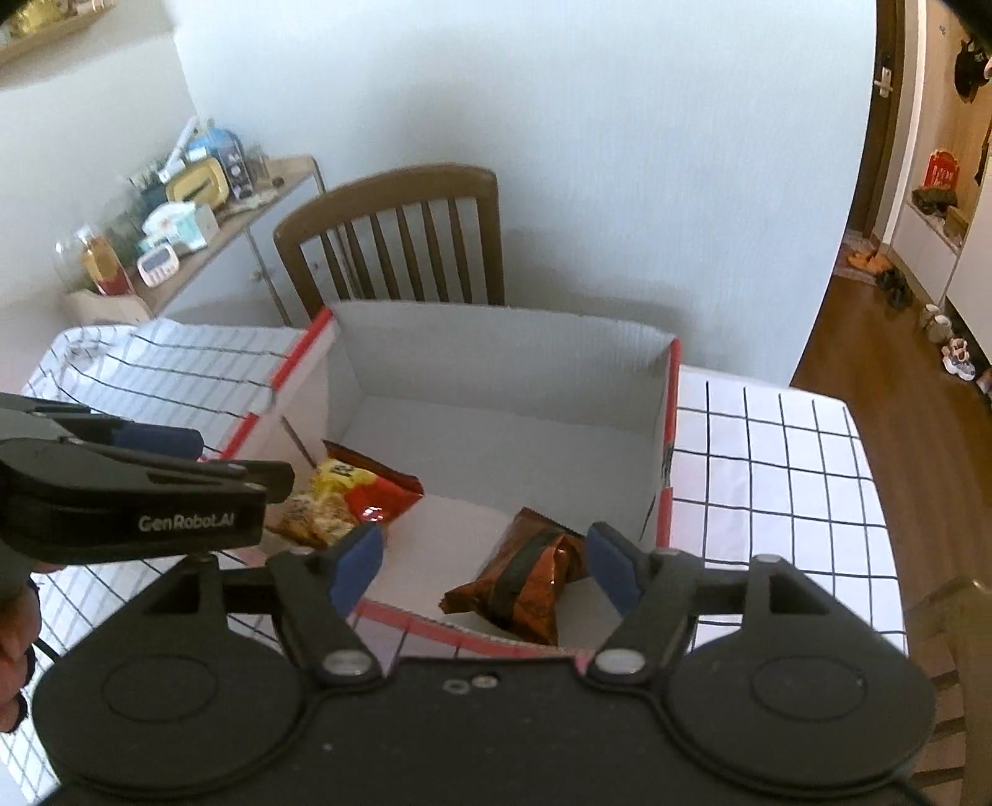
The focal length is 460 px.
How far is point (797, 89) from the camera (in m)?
0.57
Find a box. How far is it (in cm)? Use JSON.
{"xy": [508, 410], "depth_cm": 39.4}
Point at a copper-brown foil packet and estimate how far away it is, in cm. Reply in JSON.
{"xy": [518, 589], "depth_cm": 24.6}
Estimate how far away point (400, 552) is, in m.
0.33
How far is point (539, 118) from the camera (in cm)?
79.8
